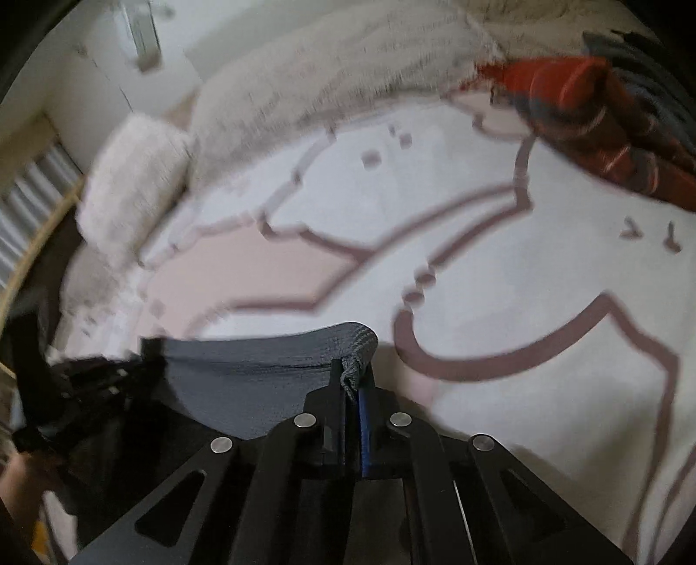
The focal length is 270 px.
Of the spot at pixel [456, 207] and the spot at pixel [527, 222], nearest the camera position is the spot at pixel [527, 222].
Between the spot at pixel [476, 156] and the spot at pixel [181, 476], the one more in the foreground is the spot at pixel [181, 476].
The spot at pixel [545, 252] has a depth from the camera of 0.117 meters.
For the spot at pixel [375, 214] versus the spot at pixel [284, 137], closer to the camera is the spot at pixel [375, 214].
